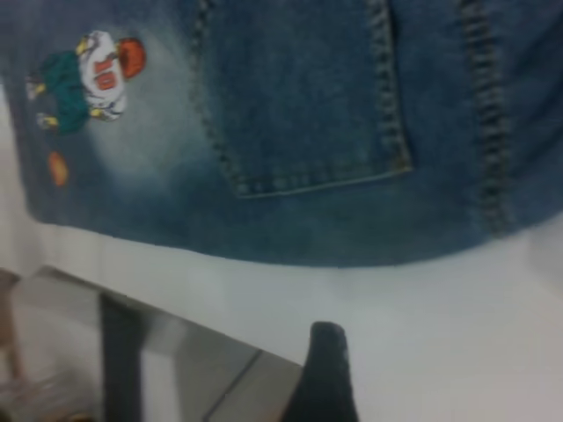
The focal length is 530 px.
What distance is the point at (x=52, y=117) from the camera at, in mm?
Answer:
442 mm
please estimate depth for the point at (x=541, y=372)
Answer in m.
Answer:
0.218 m
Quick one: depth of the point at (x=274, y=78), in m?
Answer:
0.270 m
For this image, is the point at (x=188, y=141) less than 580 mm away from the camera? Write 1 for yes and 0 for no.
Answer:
1
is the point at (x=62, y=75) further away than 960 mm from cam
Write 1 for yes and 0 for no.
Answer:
0
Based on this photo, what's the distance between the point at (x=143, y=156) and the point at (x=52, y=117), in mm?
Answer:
127 mm
